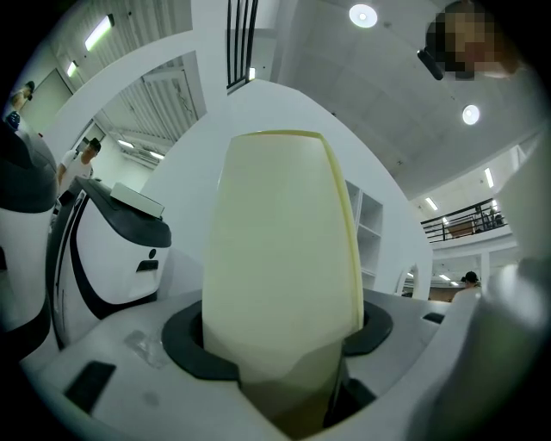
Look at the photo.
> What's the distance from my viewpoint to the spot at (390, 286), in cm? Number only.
105
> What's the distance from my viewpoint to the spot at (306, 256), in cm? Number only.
7
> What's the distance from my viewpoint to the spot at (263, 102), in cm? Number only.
137
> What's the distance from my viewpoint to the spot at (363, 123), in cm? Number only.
298
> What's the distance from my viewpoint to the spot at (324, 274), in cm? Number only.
7
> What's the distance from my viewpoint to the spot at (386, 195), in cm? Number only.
134
